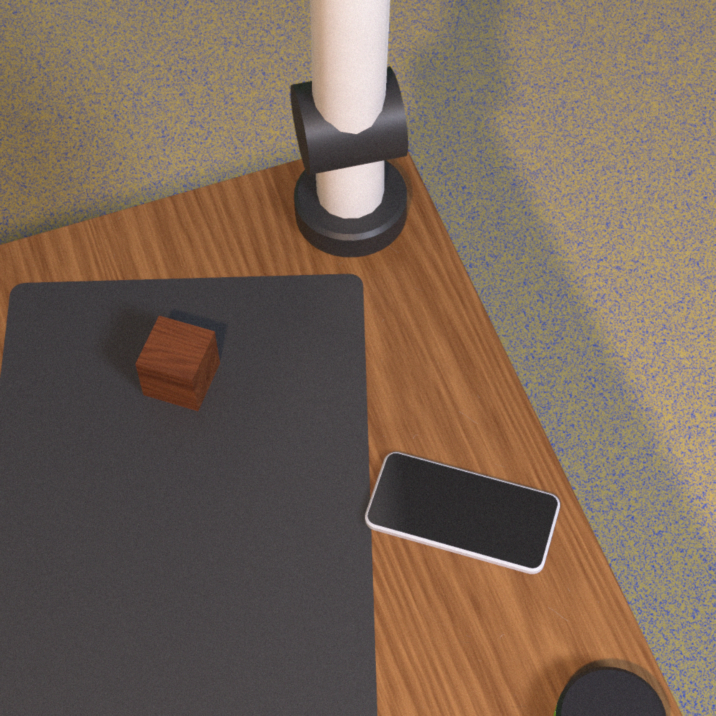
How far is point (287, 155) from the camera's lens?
2.560 m

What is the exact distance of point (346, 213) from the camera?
4.640 feet

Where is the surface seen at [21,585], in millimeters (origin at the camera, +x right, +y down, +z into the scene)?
(-277, 188, 1267)

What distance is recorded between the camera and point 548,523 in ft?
4.208

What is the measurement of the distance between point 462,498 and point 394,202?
0.985 feet

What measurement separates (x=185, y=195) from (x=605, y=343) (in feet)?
3.413

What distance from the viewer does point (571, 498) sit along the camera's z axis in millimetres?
1305

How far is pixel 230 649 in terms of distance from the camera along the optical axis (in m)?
1.236

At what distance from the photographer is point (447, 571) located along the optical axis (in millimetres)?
1271

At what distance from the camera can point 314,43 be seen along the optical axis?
48.48 inches

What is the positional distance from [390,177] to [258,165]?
1131 millimetres

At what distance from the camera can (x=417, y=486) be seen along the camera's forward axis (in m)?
1.302

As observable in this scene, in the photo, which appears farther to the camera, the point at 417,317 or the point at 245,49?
the point at 245,49

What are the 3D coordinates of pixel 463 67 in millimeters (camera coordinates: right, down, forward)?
(183, -502, 2659)

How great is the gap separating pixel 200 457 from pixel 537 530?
29.6cm

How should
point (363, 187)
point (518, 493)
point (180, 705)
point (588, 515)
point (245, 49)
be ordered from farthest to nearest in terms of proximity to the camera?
point (245, 49) > point (588, 515) > point (363, 187) > point (518, 493) > point (180, 705)

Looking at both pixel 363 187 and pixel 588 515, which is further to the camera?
pixel 588 515
